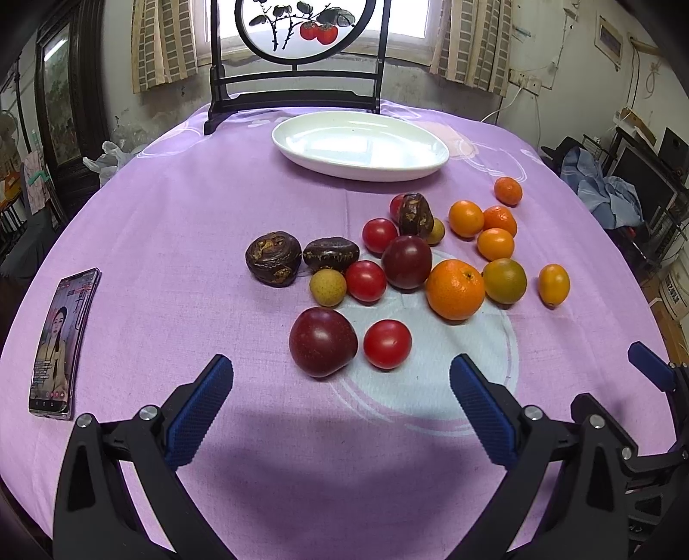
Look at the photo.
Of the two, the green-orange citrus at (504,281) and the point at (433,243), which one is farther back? My answer is the point at (433,243).
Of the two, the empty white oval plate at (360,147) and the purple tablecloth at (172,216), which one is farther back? My answer is the empty white oval plate.
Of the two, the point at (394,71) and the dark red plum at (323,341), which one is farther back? My answer is the point at (394,71).
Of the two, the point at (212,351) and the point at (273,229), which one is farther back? My answer is the point at (273,229).
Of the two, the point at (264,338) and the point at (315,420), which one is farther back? My answer is the point at (264,338).
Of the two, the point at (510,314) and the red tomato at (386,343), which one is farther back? My answer is the point at (510,314).
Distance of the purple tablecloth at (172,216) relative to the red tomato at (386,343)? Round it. Straight line: 10 in.
